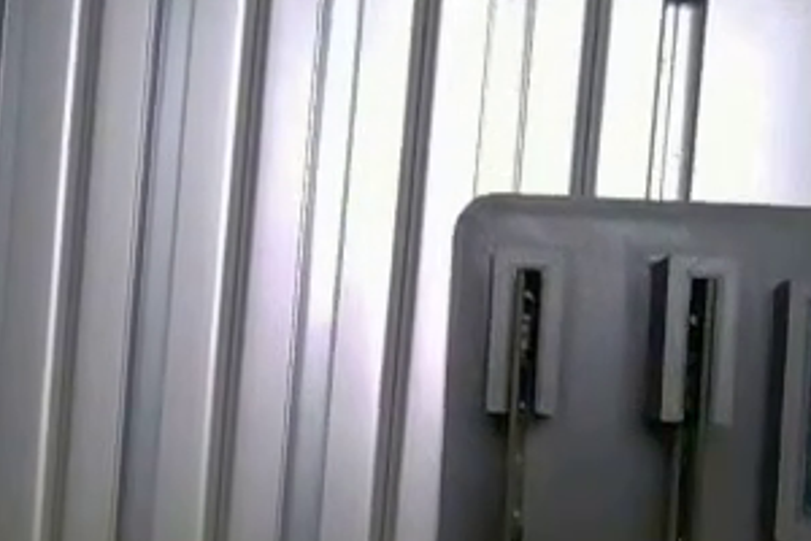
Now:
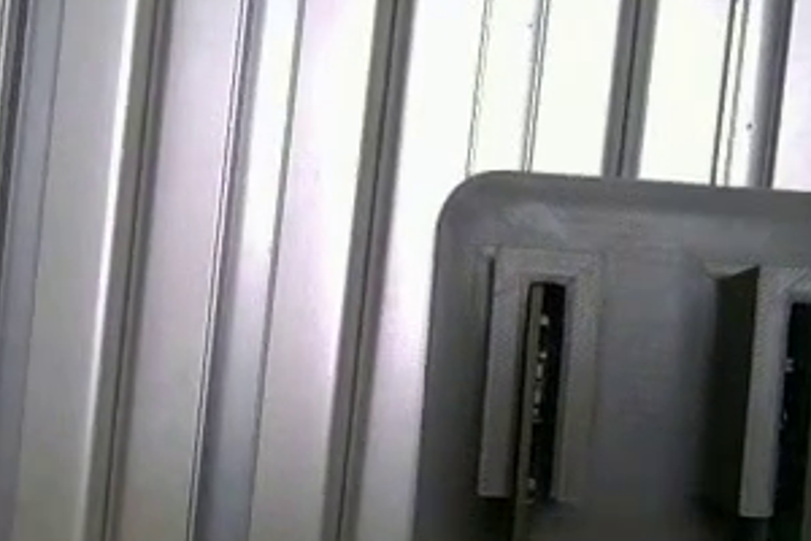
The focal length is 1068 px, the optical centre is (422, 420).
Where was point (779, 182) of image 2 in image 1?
[695, 194]
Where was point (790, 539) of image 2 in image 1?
[695, 437]
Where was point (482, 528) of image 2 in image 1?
[490, 435]
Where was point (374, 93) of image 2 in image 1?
[407, 141]
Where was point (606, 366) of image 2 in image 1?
[574, 327]
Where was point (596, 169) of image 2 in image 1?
[565, 188]
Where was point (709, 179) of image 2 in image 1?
[644, 194]
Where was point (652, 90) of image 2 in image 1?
[603, 133]
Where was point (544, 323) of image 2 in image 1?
[528, 296]
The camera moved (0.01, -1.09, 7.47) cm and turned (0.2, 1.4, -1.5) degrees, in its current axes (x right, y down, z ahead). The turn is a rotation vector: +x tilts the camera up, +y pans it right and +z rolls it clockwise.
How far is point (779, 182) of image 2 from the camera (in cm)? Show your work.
In image 1: (695, 194)
Lens distortion: small
Without the rotation = (695, 194) rotated by (-0.2, -1.4, 1.5) degrees = (673, 206)
Shift in x = 673 − 779 = -106 px
Pixels from centre = 673 − 422 = 251 px
Depth = (focal length × move right − pixels from centre × move ahead) ÷ shift = (1068 × 0.01 − 251 × 7.47) ÷ (-106) = (10.68 − 1874.97) ÷ (-106) = -1864.29 ÷ (-106) = 17.6 cm
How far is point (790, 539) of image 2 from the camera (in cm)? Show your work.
In image 1: (695, 437)
Lens distortion: small
Without the rotation = (695, 437) rotated by (-0.2, -1.4, 1.5) degrees = (667, 447)
Shift in x = 667 − 790 = -123 px
Pixels from centre = 667 − 422 = 245 px
Depth = (focal length × move right − pixels from centre × move ahead) ÷ shift = (1068 × 0.01 − 245 × 7.47) ÷ (-123) = (10.68 − 1830.15) ÷ (-123) = -1819.47 ÷ (-123) = 14.8 cm
